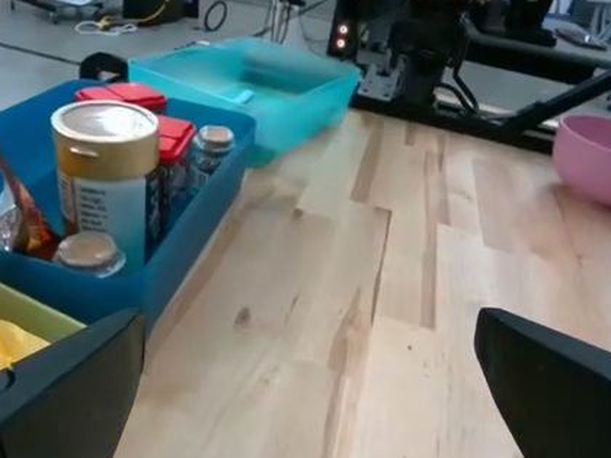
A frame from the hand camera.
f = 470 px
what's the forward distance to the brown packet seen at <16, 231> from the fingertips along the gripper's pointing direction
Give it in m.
~0.127 meters
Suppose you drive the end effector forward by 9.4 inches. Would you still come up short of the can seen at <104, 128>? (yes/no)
no
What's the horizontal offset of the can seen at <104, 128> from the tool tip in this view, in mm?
103 millimeters to the left
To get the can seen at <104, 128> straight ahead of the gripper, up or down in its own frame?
up
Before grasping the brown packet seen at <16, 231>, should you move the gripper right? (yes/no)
no
